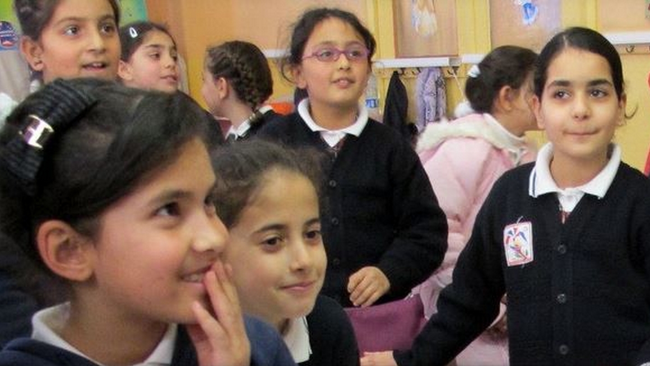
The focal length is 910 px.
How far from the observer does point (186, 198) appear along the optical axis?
107 cm

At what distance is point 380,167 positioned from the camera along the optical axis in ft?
8.62

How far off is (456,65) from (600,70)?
3475 millimetres

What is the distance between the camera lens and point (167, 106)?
111 centimetres

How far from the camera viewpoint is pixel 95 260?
1.09 metres

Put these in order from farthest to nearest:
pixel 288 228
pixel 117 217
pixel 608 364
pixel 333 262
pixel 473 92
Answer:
pixel 473 92 > pixel 333 262 > pixel 608 364 > pixel 288 228 > pixel 117 217

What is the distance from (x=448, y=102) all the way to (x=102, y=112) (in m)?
4.80

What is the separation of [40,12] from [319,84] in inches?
38.5

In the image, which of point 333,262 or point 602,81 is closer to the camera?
point 602,81

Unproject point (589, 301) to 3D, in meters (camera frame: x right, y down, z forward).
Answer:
(0.61, 0.27, 2.08)

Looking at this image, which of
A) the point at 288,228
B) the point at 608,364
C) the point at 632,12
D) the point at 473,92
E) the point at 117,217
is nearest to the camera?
the point at 117,217

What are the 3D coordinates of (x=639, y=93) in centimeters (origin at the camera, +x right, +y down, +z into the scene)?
(161, -46, 464)

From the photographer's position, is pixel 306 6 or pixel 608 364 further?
pixel 306 6

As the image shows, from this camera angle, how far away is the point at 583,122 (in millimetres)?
2129

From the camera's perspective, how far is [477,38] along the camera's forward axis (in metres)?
5.49

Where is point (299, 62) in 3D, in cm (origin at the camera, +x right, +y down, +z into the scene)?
(-8, -38, 286)

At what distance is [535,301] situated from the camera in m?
2.16

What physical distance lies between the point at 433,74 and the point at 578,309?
3736 mm

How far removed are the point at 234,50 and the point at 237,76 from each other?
0.53ft

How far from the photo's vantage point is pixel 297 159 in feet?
6.03

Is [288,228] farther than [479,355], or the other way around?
[479,355]

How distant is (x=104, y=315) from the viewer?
1.12 meters

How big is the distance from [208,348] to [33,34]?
3.71 ft
